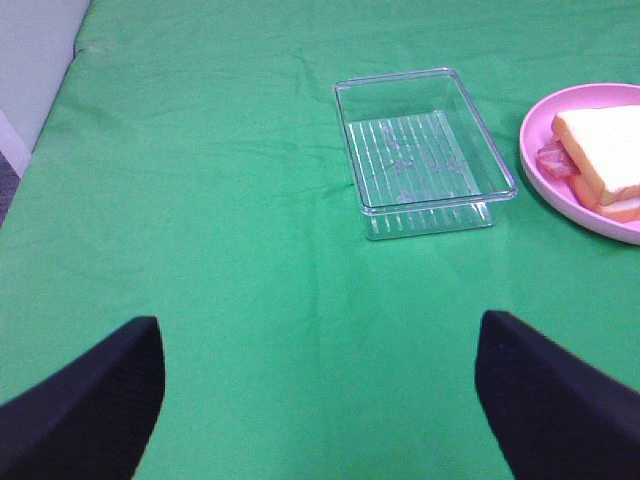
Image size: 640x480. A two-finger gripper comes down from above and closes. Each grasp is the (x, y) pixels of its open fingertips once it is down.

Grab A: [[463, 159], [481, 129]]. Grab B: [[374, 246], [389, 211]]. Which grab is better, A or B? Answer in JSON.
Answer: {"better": "B", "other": "slips"}

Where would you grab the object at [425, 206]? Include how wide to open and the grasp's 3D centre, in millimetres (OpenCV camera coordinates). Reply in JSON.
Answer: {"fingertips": [[444, 147], [495, 131]], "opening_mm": 60, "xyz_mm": [155, -80, 505]}

